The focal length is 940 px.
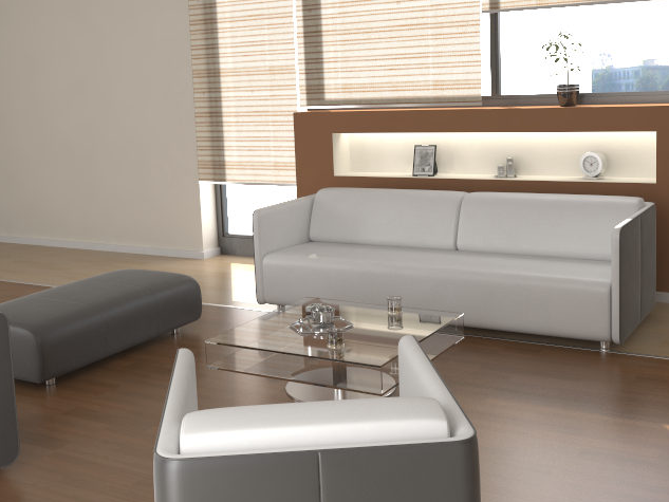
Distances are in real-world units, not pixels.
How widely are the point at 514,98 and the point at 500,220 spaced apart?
1152 mm

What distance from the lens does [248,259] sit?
765 centimetres

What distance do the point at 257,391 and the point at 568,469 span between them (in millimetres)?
1555

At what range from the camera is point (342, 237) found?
6187mm

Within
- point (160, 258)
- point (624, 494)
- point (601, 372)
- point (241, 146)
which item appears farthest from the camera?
point (160, 258)

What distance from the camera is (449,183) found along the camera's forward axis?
6432mm

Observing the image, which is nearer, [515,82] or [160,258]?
[515,82]

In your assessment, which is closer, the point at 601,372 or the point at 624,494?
the point at 624,494

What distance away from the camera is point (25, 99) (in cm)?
844

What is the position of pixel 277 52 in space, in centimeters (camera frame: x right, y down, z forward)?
(-43, -150, 700)

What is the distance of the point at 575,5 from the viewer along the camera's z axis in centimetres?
588

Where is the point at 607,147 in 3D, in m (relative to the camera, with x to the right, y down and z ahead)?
(1.76, -0.67, 6.12)

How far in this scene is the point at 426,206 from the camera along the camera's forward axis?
5926 millimetres

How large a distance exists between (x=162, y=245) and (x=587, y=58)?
12.4 feet

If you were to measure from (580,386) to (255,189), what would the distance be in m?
3.84

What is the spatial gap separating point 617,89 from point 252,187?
300cm

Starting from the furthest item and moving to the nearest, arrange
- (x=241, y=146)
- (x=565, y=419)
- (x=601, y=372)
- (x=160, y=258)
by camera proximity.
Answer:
1. (x=160, y=258)
2. (x=241, y=146)
3. (x=601, y=372)
4. (x=565, y=419)

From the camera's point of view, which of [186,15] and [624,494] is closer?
[624,494]

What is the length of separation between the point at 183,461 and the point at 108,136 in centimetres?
629

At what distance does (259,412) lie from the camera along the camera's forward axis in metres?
2.26

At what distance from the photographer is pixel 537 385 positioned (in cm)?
448

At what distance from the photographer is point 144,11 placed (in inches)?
298

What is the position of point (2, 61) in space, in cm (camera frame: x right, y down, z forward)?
(-309, -176, 851)
